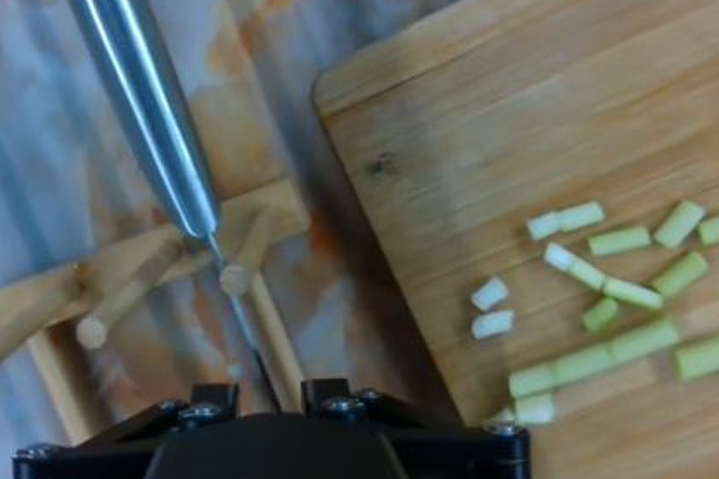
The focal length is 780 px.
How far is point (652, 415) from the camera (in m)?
0.297
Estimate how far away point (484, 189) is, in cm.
29.3
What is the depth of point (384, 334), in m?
0.323
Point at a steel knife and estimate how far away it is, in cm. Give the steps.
Pixel: (127, 57)
Edge pixels: (103, 78), (168, 50)
Size in the image = √((168 − 103)² + (78 − 50)²) = 71 px
Real size ≈ 2.1 cm
Depth = focal length × real size / size in the image = 780 × 2.1 / 71 = 23.1 cm
